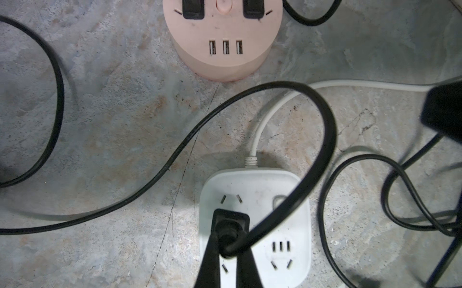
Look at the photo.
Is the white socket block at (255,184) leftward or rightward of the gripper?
Right for the white socket block at (255,184).

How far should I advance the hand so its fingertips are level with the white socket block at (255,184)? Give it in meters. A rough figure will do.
0.05m ahead.

